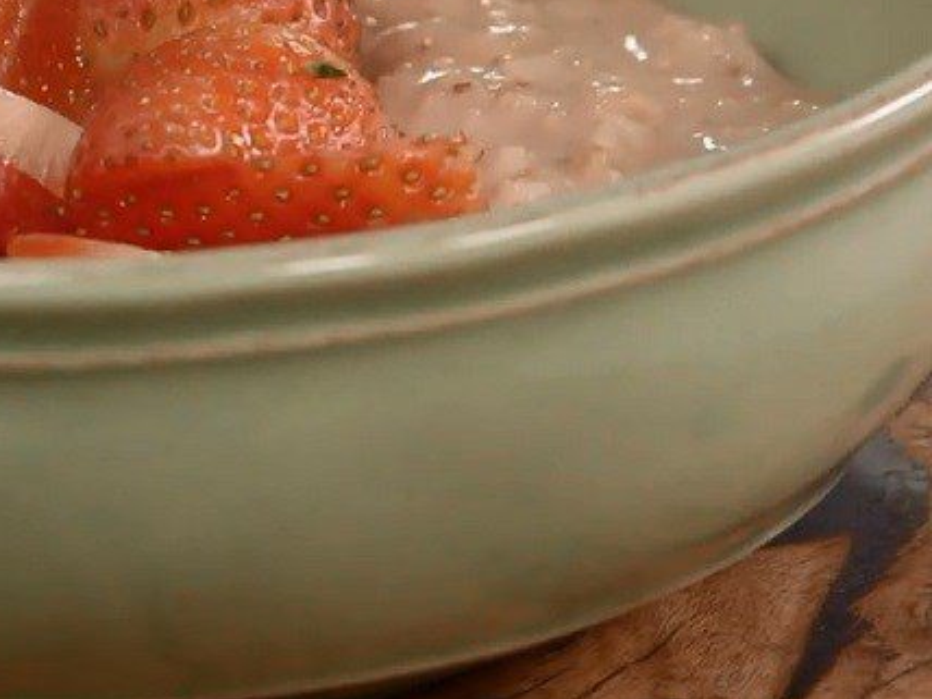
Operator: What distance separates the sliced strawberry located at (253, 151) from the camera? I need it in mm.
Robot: 386 millimeters
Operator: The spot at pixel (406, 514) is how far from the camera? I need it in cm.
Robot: 34.6 centimeters
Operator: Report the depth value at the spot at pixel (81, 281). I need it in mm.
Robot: 336 millimeters
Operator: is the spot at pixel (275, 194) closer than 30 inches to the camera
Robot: yes
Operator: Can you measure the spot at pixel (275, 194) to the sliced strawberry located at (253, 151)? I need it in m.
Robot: 0.004 meters
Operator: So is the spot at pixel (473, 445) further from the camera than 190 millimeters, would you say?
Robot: yes
